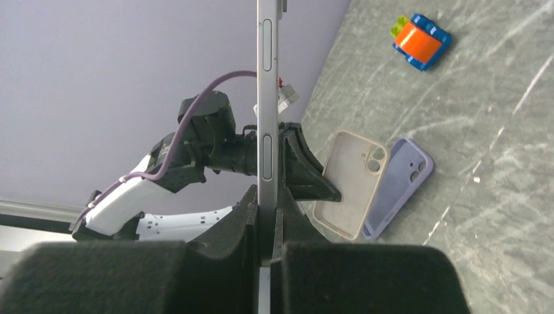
the beige case at column 358, row 155 measured width ... 7.0cm
d(the lilac case at column 408, row 170, the toy car at column 422, row 40) ... 17.5cm
